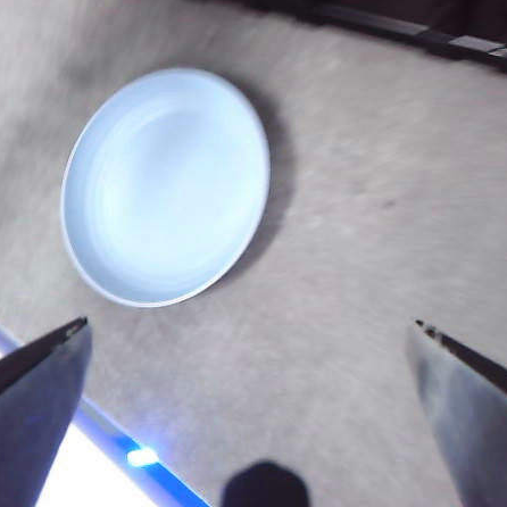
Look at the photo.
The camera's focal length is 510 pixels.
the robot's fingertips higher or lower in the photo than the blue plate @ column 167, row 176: lower
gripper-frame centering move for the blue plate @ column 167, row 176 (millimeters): left: 79, then down: 43
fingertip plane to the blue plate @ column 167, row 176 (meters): 0.316
